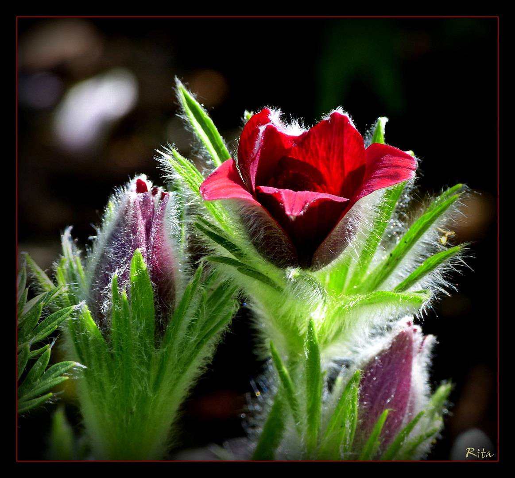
Question: What's the depth of the dark purple flower bud at 130,237 in this frame (centimetres)? Round it. Tell me briefly.
Answer: Roughly 15 cm.

Question: what is distance of the green leaf at 313,386 to the camera
(in centimetres) Round it. Tell me briefly.
Answer: Roughly 15 cm from the viewpoint.

Question: If you measured straight from the green leaf at 313,386 to the red flower at 302,183 with a ruler, what would you get (centimetres)? Round it. Tell me briefly.
Answer: Just about 4 cm.

Question: What's the camera's distance to the red flower at 302,183 (centimetres)? Round it. Tell me briefly.
Answer: I'd estimate 14 cm.

Question: How far away does the point at 442,288 sit from the point where this was shot (centimetres)? Round it. Tell me briefly.
Answer: Looks like 15 cm.

Question: What is the depth value of the point at 388,380 (centimetres)? Round it. Tell me briefly.
Answer: Close to 15 cm.

Question: Guess how far the point at 334,300 is from the lens. (in centimetres) Round it. Tell me briefly.
Answer: 15 cm.

Question: depth of the point at 143,355
(in centimetres) Round it. Tell me briefly.
Answer: Around 15 cm.

